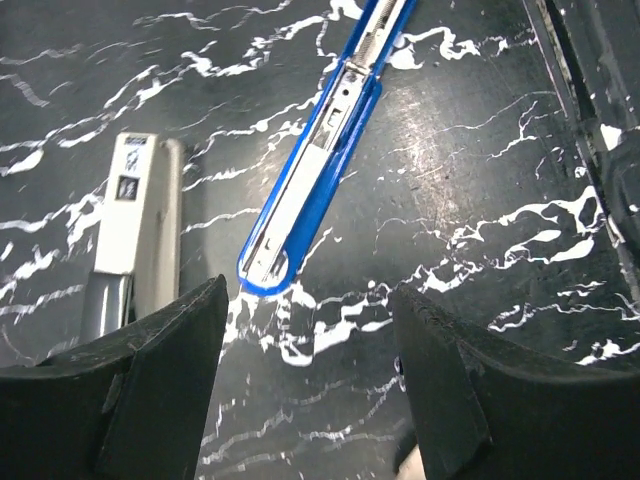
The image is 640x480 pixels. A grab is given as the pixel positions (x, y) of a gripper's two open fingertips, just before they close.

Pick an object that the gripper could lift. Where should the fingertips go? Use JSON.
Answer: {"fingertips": [[82, 258], [201, 205]]}

